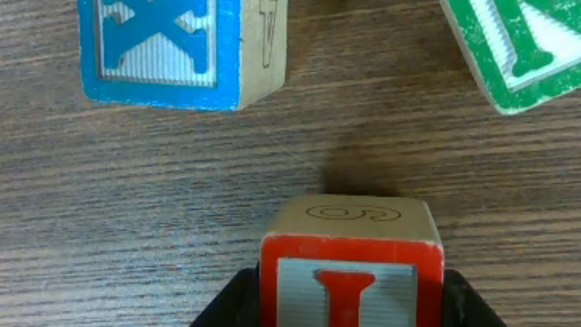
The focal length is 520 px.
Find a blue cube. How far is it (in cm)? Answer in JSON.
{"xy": [183, 10], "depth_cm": 8.6}
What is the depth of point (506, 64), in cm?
8.1
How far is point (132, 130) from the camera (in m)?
0.12
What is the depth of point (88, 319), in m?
0.14
